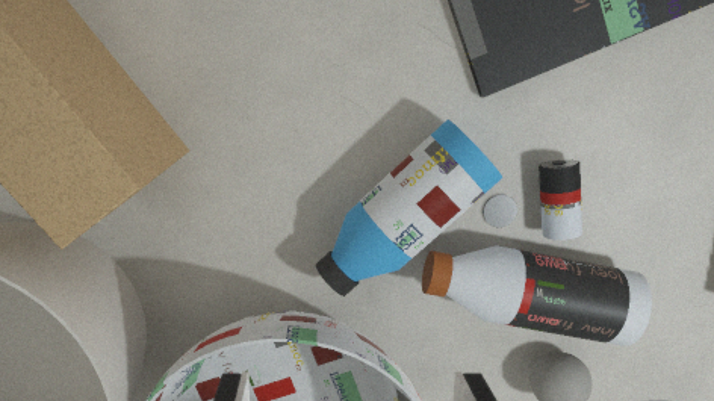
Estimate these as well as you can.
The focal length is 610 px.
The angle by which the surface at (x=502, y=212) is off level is 0°.
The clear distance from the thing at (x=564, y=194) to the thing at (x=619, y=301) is 1.1cm.
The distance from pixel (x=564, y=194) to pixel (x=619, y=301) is 7.8cm.
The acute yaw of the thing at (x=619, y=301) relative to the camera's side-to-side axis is 12°.
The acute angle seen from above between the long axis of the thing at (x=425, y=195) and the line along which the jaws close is 45°.
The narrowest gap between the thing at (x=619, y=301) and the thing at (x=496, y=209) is 1.6cm.
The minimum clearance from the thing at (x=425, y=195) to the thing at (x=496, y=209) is 2.2cm.
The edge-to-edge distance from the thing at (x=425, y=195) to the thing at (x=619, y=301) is 0.8cm.
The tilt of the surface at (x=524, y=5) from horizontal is 0°.
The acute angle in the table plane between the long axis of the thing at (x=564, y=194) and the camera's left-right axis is 82°.
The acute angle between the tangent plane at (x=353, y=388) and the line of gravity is 90°.
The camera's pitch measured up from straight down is 14°.
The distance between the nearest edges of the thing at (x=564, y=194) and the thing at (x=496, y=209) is 1.6cm.
